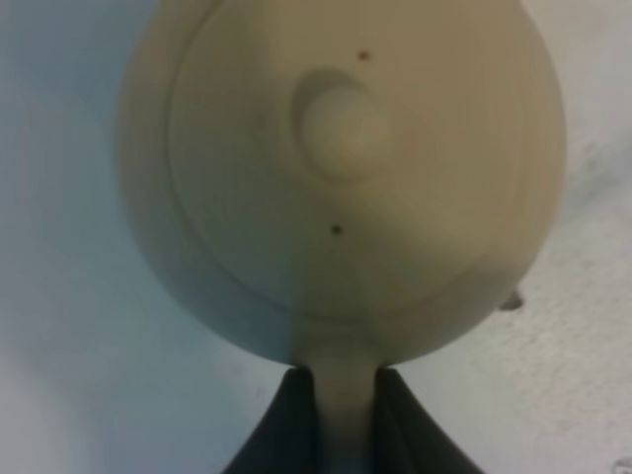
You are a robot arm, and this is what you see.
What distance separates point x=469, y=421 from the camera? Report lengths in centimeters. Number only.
19.8
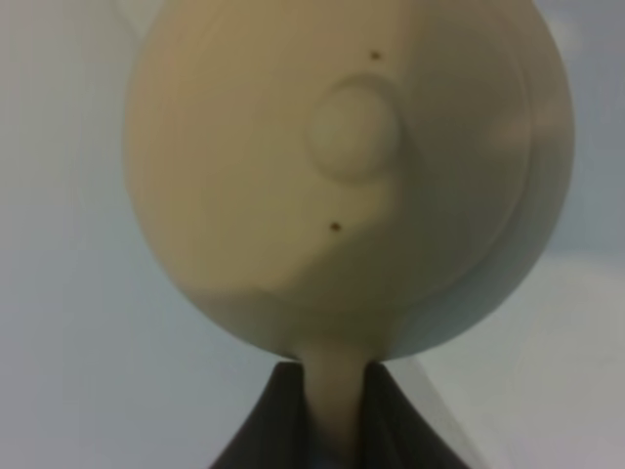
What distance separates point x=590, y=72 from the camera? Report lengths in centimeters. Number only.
18.9
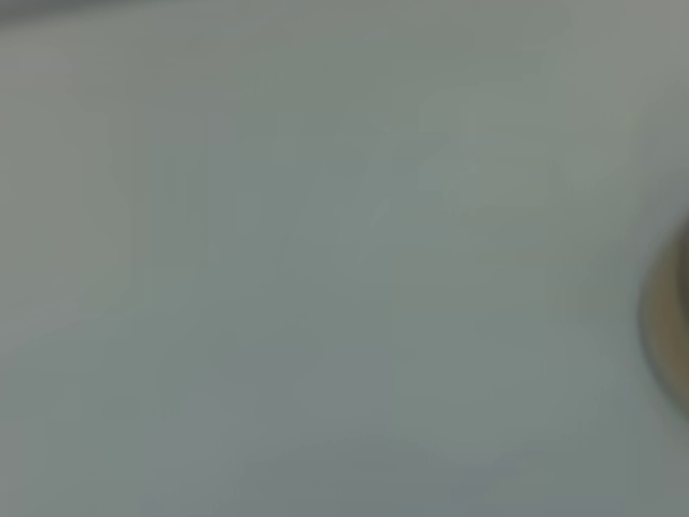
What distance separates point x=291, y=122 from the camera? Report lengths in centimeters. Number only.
53.9
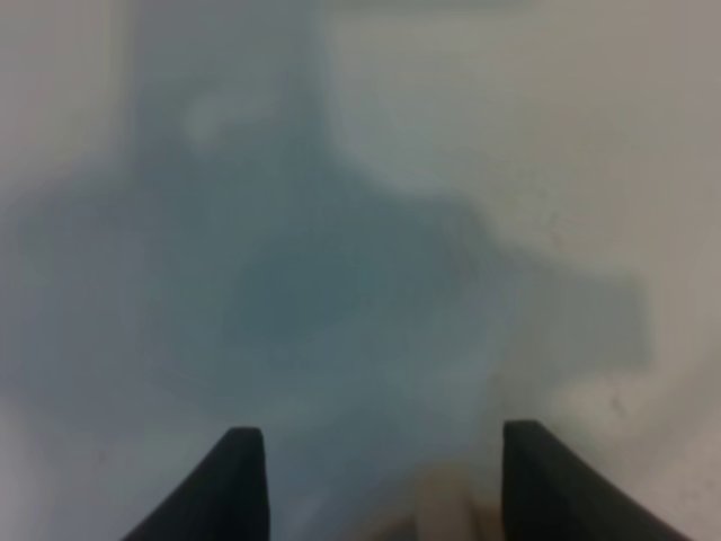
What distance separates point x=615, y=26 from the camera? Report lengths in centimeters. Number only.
19.7
